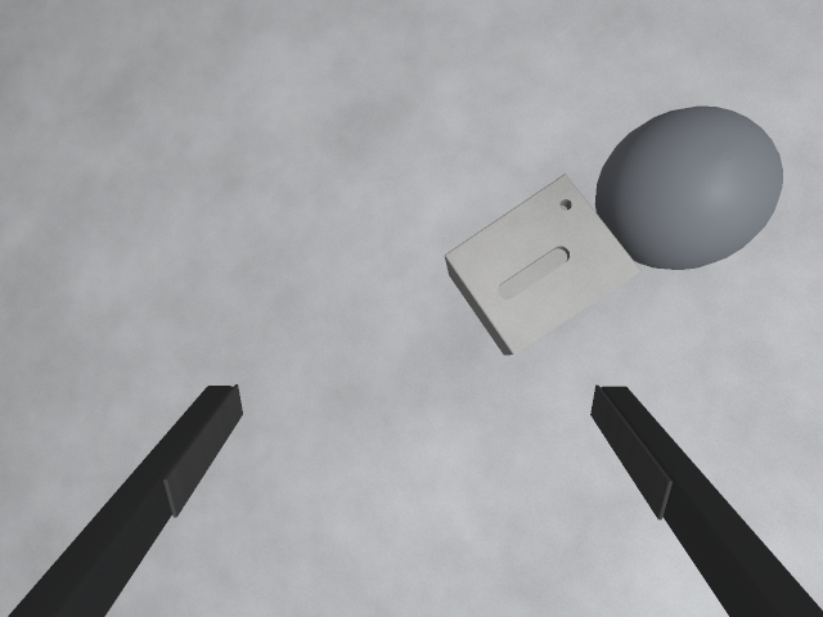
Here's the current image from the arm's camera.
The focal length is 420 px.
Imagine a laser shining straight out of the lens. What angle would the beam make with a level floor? 80 degrees
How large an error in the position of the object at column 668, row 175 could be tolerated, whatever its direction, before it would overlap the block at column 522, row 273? 0.005 metres
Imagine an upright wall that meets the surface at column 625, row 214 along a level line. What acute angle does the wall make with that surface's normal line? 66 degrees
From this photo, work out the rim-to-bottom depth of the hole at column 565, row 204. 0.007 metres
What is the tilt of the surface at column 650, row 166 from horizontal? 40 degrees
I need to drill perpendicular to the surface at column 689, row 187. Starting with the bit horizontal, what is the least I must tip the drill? 66 degrees
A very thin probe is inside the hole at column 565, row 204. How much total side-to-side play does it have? 0.005 metres
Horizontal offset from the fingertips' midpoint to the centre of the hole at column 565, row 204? 0.095 metres
